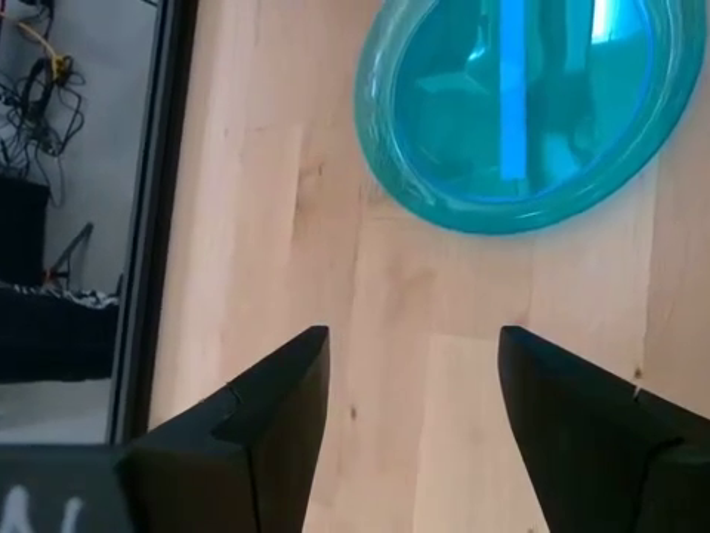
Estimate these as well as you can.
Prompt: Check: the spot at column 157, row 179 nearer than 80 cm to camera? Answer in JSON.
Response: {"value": true}

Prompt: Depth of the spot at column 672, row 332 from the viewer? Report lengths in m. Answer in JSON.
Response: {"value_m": 0.183}

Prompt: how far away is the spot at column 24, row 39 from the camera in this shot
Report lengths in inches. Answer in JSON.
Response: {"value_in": 96.6}

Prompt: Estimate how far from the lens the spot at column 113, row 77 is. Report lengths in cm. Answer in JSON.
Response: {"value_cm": 209.1}

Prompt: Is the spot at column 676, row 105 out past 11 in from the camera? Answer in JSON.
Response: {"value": false}

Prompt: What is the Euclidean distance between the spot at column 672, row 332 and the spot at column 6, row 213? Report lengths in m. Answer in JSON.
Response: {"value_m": 2.574}

